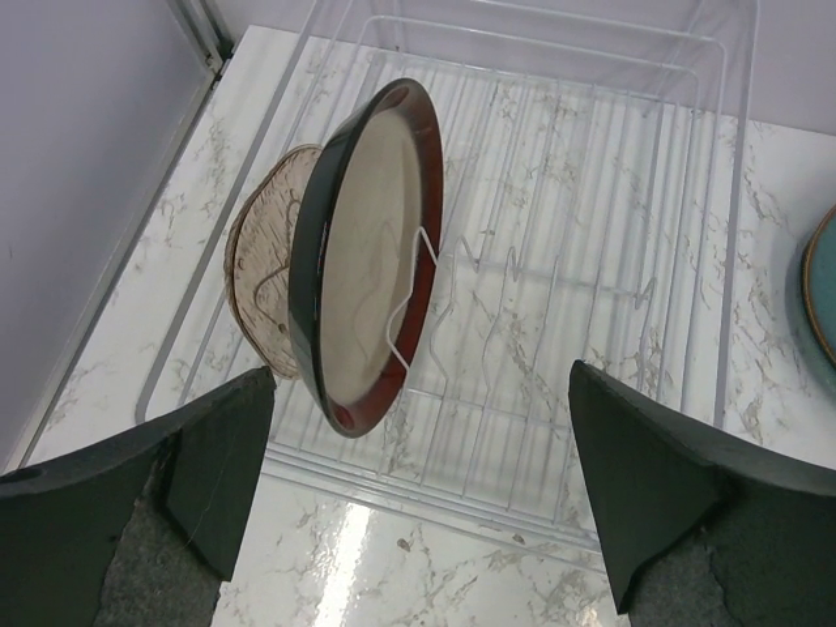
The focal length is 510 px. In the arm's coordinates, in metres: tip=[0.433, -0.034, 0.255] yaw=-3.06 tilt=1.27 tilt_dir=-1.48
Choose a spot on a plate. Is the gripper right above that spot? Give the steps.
Plate: pixel (361, 261)
Going straight down, the gripper lands at: (433, 465)
Offset right in the picture ≈ -0.039 m
Offset up in the picture ≈ 0.101 m
Picture right, in the arm's axes = (cos(yaw), sin(yaw)) = (cos(-3.06), sin(-3.06)) = (-0.997, -0.082)
Picture up, in the arm's axes = (-sin(yaw), cos(yaw)) = (0.082, -0.997)
Move = offset right × picture right + offset up × picture up = -0.039 × (-0.997, -0.082) + 0.101 × (0.082, -0.997) = (0.047, -0.097) m
New position = tip + move = (0.433, -0.034) + (0.047, -0.097) = (0.480, -0.131) m
Distance to move = √(0.047² + (-0.097)²) = 0.108 m
Lined up (within 0.02 m)? 0.108 ≥ 0.02, so no
